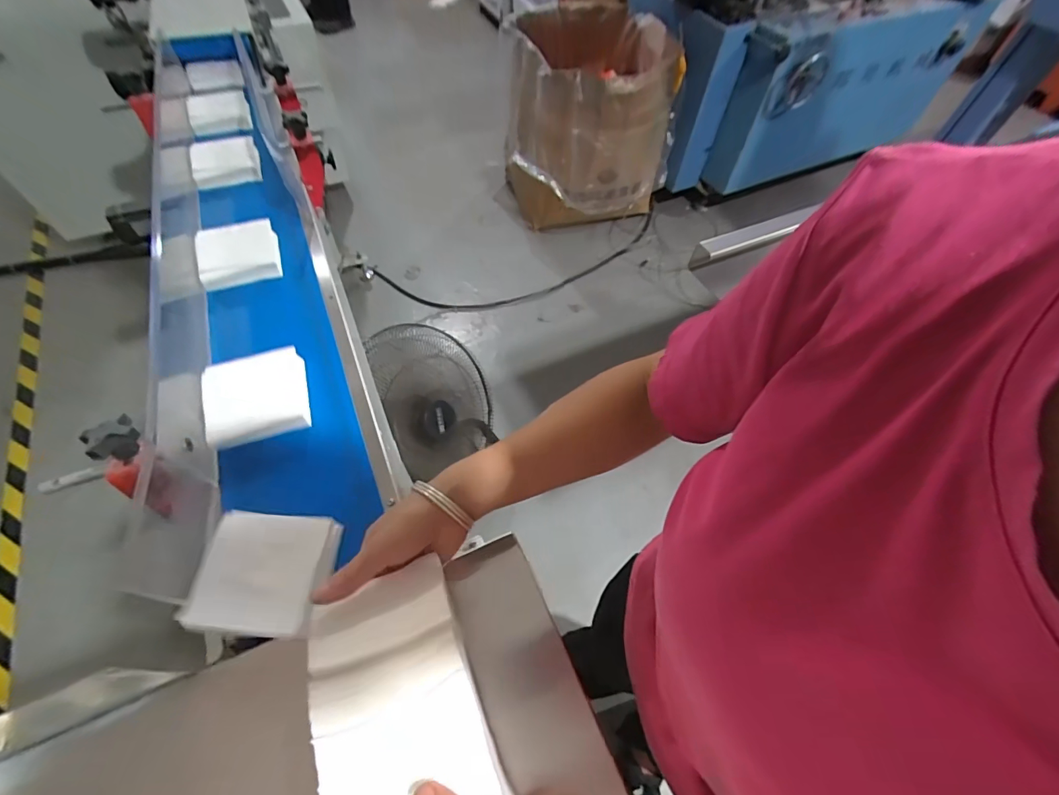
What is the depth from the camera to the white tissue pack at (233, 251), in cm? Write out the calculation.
Opposite edges: (196, 262), (279, 246)
Physical size across the view ≈ 12.7 cm
Size in pixels = √((279 − 196)² + (262 − 246)²) = 85 px
Focal length ≈ 450 px
Depth = focal length × physical size ÷ size in pixels = 450 × 12.7 ÷ 85 = 67.2 cm
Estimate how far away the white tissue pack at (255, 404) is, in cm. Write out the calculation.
Opposite edges: (202, 411), (307, 384)
Physical size across the view ≈ 12.8 cm
Size in pixels = √((307 − 202)² + (411 − 384)²) = 108 px
Depth = focal length × physical size ÷ size in pixels = 450 × 12.8 ÷ 108 = 53.3 cm
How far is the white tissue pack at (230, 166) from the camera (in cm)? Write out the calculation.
Opposite edges: (190, 168), (259, 157)
Physical size across the view ≈ 12.4 cm
Size in pixels = √((259 − 190)² + (168 − 157)²) = 70 px
Depth = focal length × physical size ÷ size in pixels = 450 × 12.4 ÷ 70 = 79.7 cm
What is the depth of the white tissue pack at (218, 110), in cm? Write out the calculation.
Opposite edges: (187, 117), (249, 108)
Physical size across the view ≈ 12.4 cm
Size in pixels = √((249 − 187)² + (117 − 108)²) = 63 px
Depth = focal length × physical size ÷ size in pixels = 450 × 12.4 ÷ 63 = 88.6 cm
